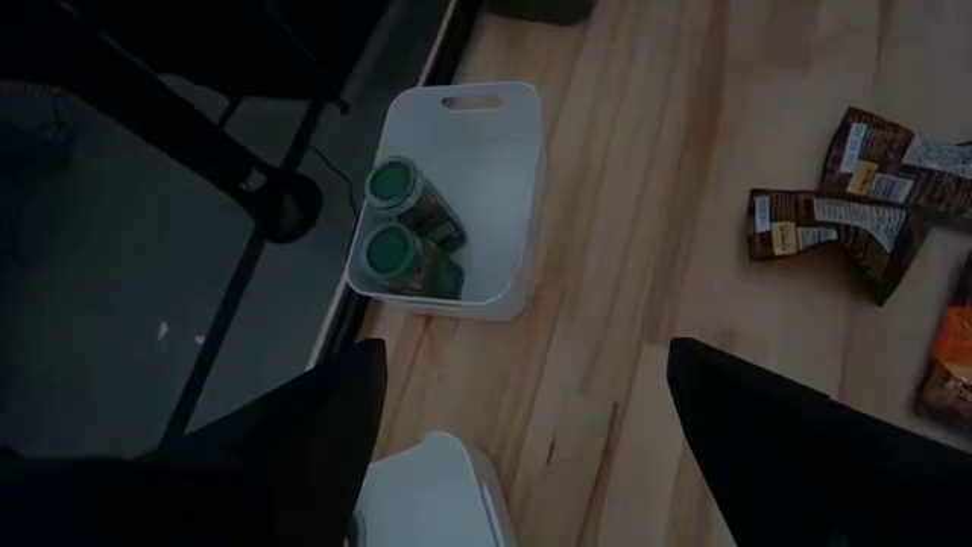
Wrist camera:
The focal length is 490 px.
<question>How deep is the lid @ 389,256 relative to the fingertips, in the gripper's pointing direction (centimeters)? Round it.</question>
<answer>24</answer>
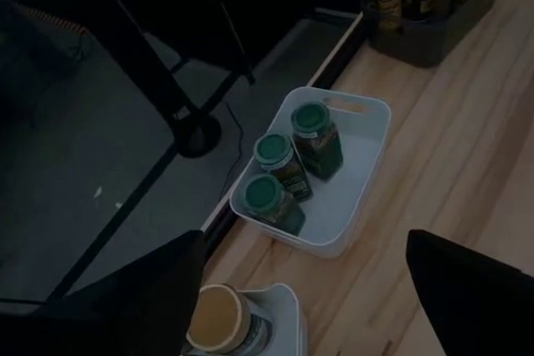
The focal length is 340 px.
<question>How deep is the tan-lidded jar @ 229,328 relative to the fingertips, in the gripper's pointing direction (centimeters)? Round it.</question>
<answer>14</answer>
